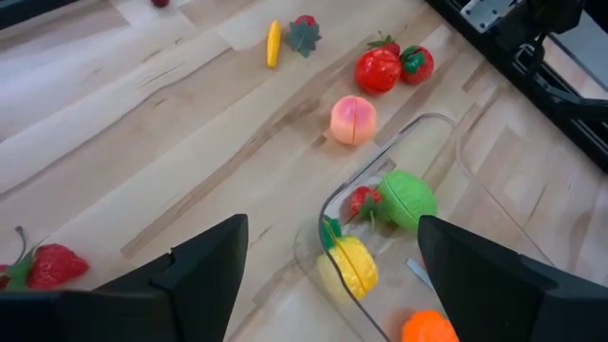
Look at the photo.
Picture a shutter sliding down over the image from the top. Which gets covered first: the small strawberry at 361,201 or the leafy berry?
=> The leafy berry
Scanning the photo from top to bottom, do you reach the small strawberry at 361,201 after the leafy berry?
=> Yes
